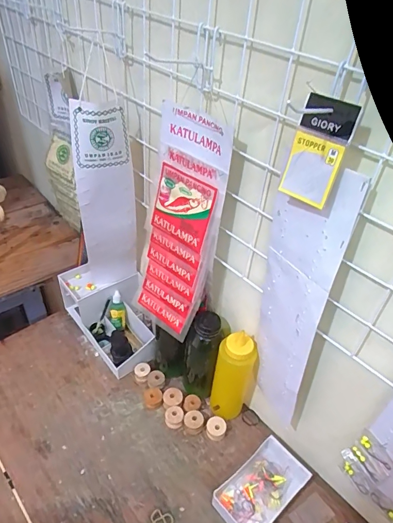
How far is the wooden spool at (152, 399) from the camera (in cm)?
70.1
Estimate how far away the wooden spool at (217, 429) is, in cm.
66.6
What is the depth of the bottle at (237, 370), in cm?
65.1
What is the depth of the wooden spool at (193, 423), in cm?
67.2
